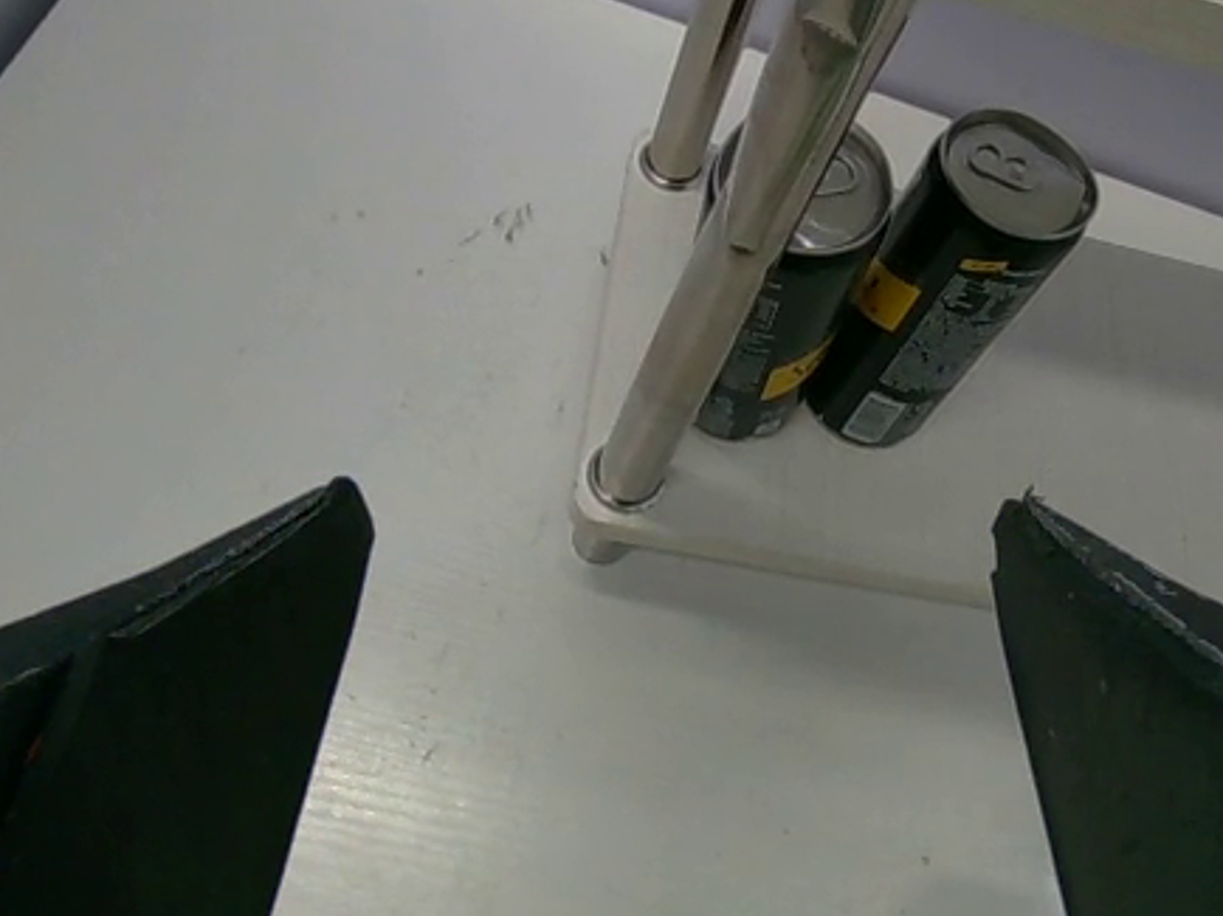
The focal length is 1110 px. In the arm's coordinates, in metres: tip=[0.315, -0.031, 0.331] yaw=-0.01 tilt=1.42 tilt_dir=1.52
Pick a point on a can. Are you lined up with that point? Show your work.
Can: at (996, 204)
Where the gripper would land if lowered straight down: (471, 849)
Error right in the image ≈ 0.123 m
Error up in the image ≈ 0.167 m
Image right, in the arm's axes = (cos(yaw), sin(yaw)) = (cos(-0.01), sin(-0.01)) = (1.000, -0.010)
Image up, in the arm's axes = (-sin(yaw), cos(yaw)) = (0.010, 1.000)
Move = error right × image right + error up × image up = 0.123 × (1.000, -0.010) + 0.167 × (0.010, 1.000) = (0.125, 0.166) m
Goal = tip + move = (0.315, -0.031) + (0.125, 0.166) = (0.440, 0.135) m
Length of the move = √(0.125² + 0.166²) = 0.208 m
Lined up (within 0.02 m)? 0.208 ≥ 0.02, so no
